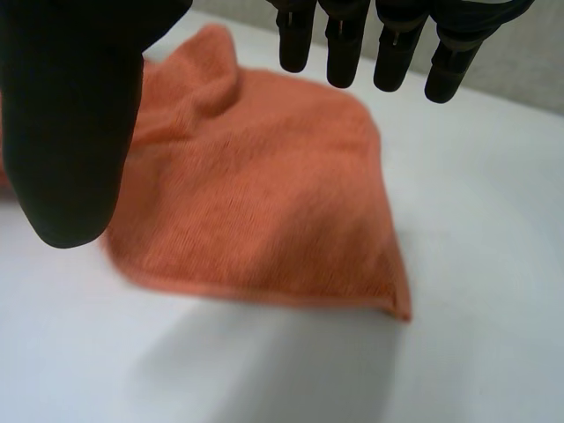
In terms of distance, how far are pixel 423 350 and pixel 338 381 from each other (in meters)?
0.05

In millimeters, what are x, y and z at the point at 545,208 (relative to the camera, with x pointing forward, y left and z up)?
(325, -252, 0)

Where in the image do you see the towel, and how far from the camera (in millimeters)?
(256, 203), 261 millimeters

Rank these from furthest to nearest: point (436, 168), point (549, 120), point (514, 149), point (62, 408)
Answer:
1. point (549, 120)
2. point (514, 149)
3. point (436, 168)
4. point (62, 408)

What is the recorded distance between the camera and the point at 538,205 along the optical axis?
0.33m

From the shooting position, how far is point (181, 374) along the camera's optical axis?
162mm

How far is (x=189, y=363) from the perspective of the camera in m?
0.17

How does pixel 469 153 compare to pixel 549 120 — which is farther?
pixel 549 120

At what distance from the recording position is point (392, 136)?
1.322 ft

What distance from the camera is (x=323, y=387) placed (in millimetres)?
166

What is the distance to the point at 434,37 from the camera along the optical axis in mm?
615

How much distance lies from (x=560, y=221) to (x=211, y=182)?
0.31 m

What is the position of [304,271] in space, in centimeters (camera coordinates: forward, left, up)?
(21.6, -1.6, -3.9)

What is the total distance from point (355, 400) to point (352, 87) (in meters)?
0.47

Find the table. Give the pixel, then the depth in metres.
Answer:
[458, 352], 0.190 metres

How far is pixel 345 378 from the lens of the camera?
0.17 meters

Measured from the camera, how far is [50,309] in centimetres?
17.9

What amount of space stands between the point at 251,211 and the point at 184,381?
4.87 inches

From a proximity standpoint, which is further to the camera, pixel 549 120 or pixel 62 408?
pixel 549 120
